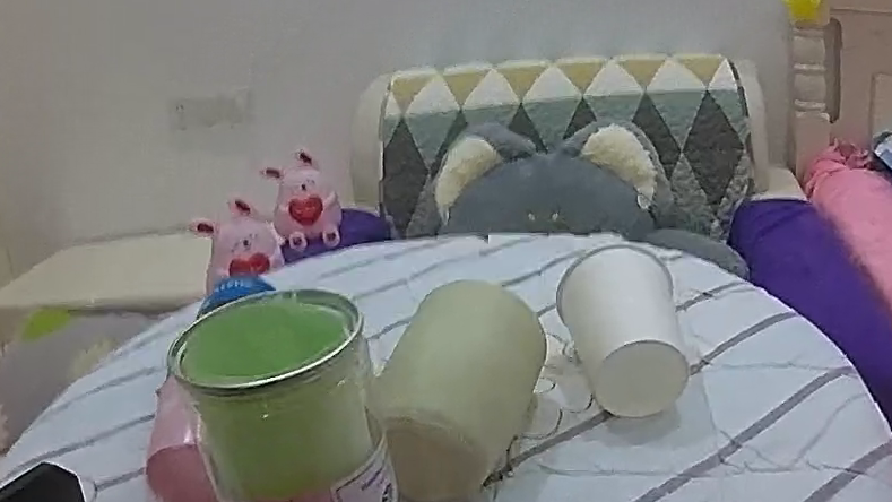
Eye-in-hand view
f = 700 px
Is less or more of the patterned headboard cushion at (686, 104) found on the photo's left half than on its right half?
Less
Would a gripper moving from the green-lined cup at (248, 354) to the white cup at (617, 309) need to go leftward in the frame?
No
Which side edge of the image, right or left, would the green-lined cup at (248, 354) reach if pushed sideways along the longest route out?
Right
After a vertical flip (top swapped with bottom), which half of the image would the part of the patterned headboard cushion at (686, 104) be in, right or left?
Right
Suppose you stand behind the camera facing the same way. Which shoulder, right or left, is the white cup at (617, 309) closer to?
Right
